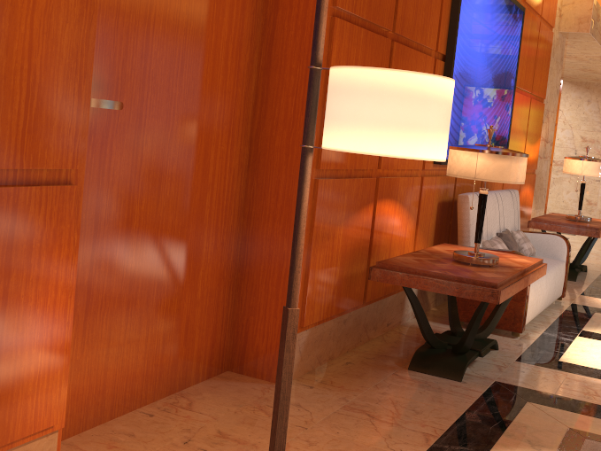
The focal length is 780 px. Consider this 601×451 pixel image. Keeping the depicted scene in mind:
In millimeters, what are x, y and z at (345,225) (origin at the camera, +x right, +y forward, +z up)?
(246, 4259, 0)

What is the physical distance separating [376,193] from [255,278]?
3.33ft

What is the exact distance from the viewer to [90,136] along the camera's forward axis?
2.98 metres

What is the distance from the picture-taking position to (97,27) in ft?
9.59

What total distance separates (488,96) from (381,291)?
7.44 feet

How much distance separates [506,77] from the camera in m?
6.75

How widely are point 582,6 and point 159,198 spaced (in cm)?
720

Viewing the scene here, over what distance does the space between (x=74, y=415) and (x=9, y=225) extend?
1.18 metres

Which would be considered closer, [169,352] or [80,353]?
[80,353]

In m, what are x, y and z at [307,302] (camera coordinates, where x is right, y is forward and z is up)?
(0.04, 3.98, -0.39)

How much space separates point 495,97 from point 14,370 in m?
5.06

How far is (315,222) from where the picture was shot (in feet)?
12.9

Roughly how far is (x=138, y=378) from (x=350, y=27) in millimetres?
1983

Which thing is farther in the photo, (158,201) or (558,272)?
(558,272)

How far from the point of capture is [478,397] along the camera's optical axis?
4.05 m

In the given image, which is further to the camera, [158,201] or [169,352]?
[169,352]

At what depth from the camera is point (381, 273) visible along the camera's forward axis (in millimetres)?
4216

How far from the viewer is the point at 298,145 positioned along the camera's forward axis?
12.6 ft

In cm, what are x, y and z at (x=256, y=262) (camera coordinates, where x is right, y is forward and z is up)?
(-22, 400, -19)

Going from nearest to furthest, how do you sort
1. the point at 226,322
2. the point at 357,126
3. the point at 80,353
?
the point at 357,126 < the point at 80,353 < the point at 226,322

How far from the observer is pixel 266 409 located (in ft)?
11.9

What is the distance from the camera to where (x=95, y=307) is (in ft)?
10.3

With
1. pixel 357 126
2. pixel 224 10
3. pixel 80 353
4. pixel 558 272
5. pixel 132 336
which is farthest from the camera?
pixel 558 272
